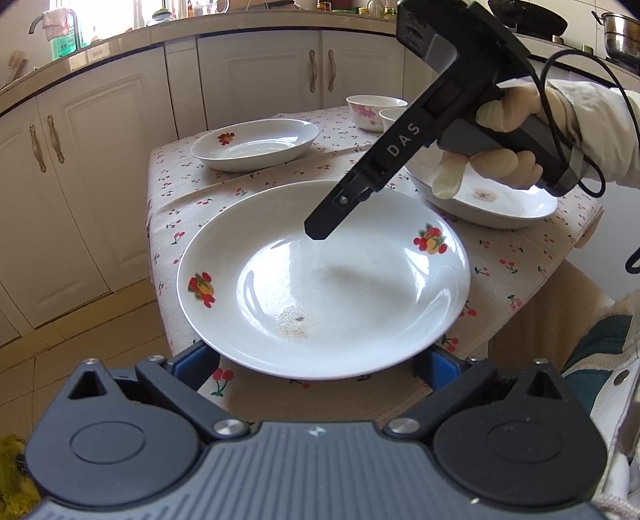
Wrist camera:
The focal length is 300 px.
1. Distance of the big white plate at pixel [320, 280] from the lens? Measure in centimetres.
19.2 cm
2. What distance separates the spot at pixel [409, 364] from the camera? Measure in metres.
0.148 m
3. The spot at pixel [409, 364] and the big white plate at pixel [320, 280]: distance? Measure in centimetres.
7.8 cm
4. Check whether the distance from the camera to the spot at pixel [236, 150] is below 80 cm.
Yes
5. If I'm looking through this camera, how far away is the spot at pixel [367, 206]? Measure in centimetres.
22.4 cm
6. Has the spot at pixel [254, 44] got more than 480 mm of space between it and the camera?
Yes
